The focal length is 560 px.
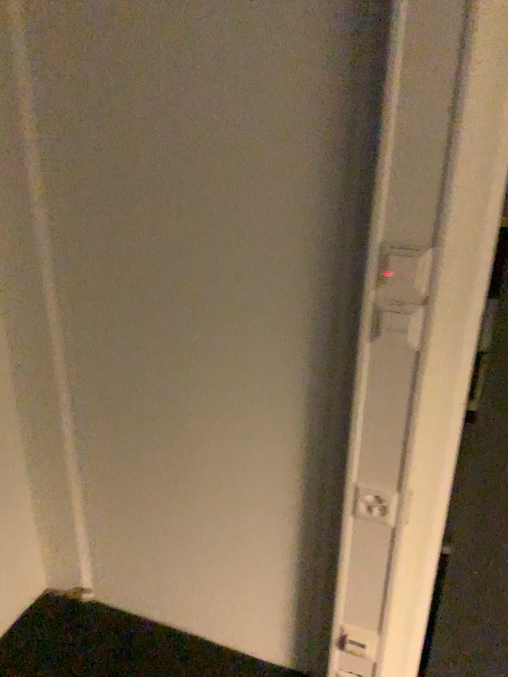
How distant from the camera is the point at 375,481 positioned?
115 centimetres

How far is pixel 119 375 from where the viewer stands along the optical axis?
4.59 ft

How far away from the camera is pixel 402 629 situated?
4.45 feet

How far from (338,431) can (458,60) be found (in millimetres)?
729

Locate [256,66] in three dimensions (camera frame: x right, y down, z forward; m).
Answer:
(0.01, -0.49, 1.04)

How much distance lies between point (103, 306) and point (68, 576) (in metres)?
0.93

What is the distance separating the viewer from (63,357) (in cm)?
144

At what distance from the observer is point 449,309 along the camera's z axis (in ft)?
3.39

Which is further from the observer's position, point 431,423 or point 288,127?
point 431,423

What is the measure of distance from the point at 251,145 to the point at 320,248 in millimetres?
241

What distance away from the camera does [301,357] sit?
3.98ft

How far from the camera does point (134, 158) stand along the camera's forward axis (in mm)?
1181

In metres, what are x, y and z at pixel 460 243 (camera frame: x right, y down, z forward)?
(0.36, -0.15, 0.99)

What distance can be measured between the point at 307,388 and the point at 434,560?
1.71 ft

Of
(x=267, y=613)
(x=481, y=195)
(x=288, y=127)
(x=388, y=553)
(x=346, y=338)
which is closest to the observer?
(x=481, y=195)

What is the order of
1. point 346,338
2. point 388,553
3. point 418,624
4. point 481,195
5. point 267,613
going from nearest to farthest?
point 481,195 → point 346,338 → point 388,553 → point 418,624 → point 267,613

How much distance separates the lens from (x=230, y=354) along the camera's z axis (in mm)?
1272

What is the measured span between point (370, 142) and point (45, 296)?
33.7 inches

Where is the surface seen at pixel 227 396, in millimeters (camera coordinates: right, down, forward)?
(-59, 153, 1314)

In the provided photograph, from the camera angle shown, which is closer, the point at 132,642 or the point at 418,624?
the point at 418,624

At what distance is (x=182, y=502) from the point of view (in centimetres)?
148

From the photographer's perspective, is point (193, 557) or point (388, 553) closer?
point (388, 553)

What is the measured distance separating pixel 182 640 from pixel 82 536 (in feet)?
1.37
